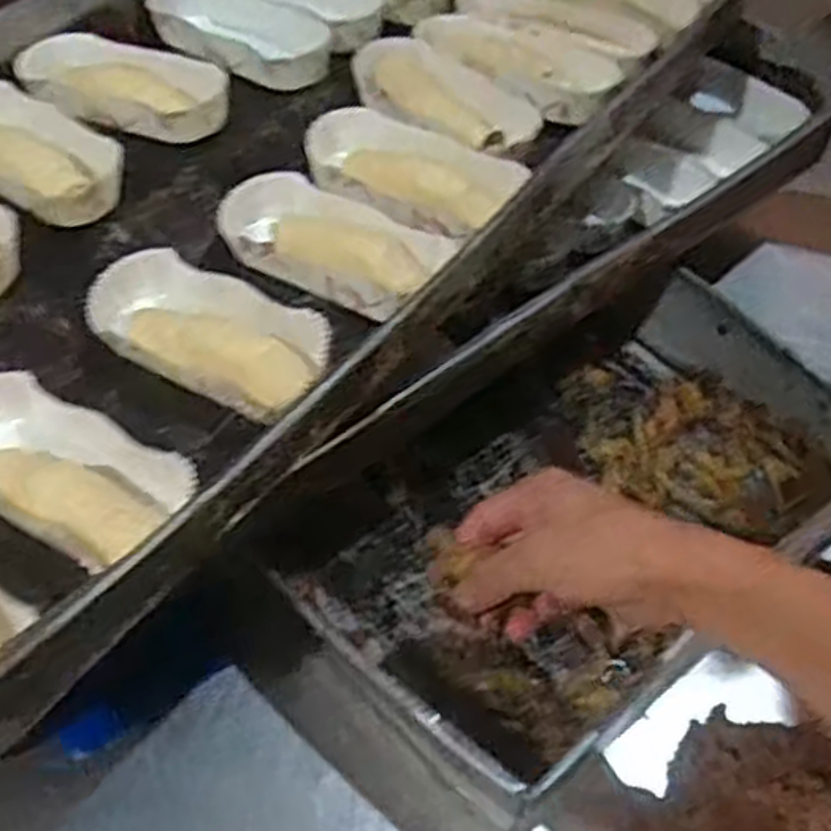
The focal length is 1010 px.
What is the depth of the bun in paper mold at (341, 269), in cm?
58.1
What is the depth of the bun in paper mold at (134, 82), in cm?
66.6
